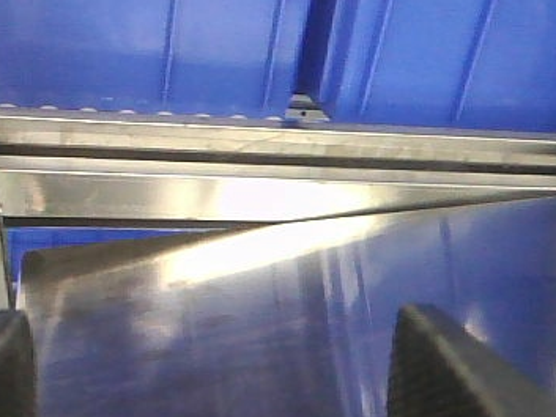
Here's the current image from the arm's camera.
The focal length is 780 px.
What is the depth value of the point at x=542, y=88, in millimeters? 777 millimeters.
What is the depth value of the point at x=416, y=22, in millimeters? 710 millimeters.
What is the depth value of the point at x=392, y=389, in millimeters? 124 millimeters.
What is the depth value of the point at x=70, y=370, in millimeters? 479 millimeters.
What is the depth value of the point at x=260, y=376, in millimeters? 480 millimeters.
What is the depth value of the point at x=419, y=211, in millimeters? 680 millimeters.
